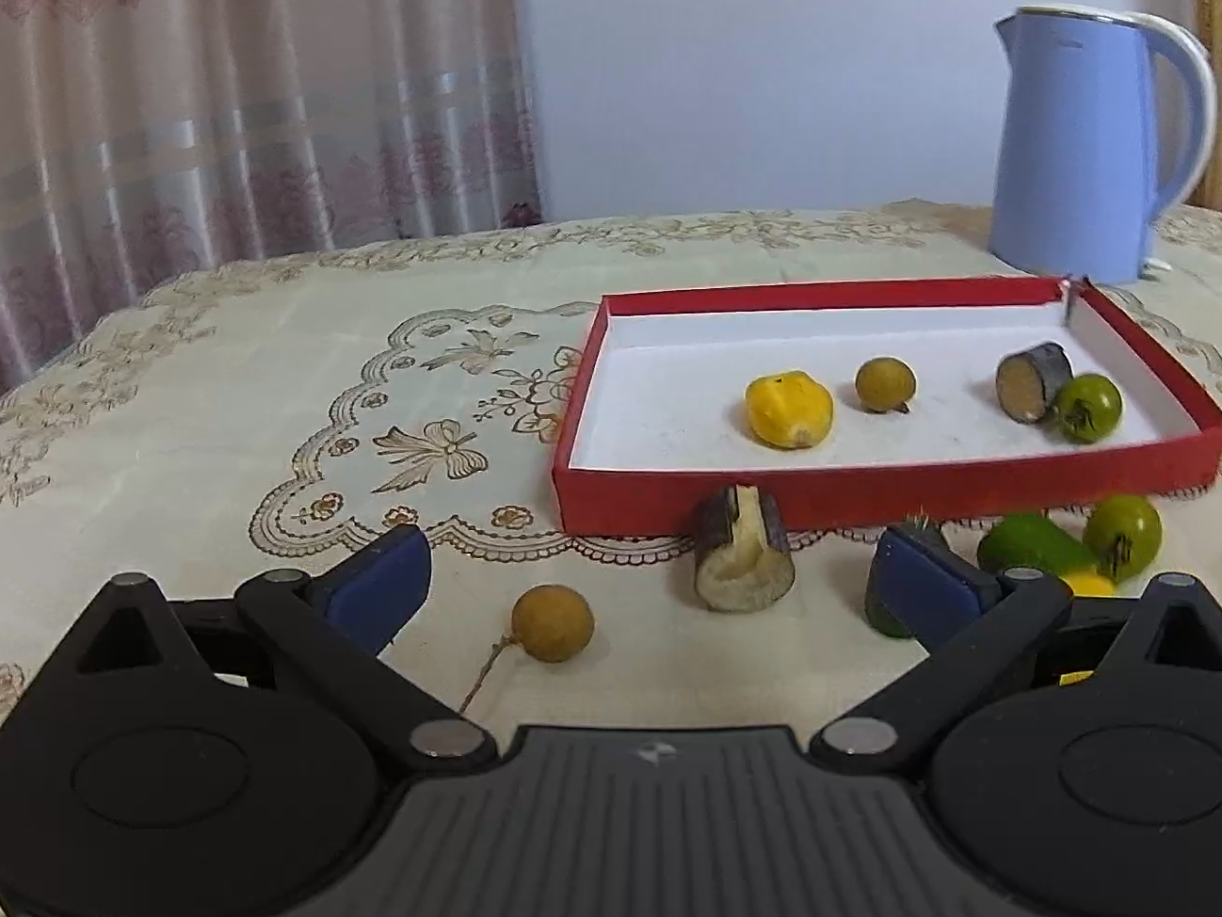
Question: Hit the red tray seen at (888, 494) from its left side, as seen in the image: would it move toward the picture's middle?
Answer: no

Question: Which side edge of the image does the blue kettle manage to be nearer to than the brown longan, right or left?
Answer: right

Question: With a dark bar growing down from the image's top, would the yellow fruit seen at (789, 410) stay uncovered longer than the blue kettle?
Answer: yes

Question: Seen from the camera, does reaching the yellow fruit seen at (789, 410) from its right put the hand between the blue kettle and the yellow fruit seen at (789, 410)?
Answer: yes

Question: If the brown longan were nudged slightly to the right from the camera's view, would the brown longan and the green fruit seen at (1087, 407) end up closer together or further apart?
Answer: closer together

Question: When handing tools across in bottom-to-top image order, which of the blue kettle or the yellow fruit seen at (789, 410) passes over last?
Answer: the blue kettle

